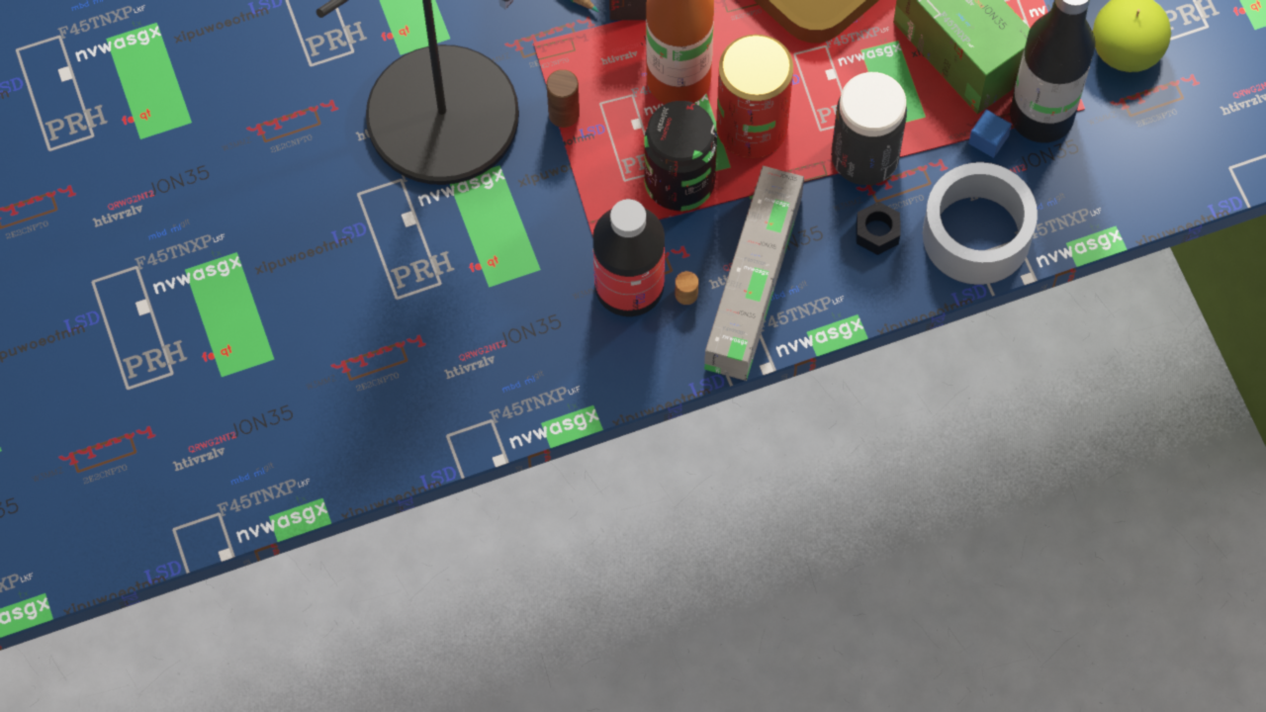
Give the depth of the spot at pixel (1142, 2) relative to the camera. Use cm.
276
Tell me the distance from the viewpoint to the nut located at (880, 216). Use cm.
273
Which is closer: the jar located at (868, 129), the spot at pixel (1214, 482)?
jar located at (868, 129)
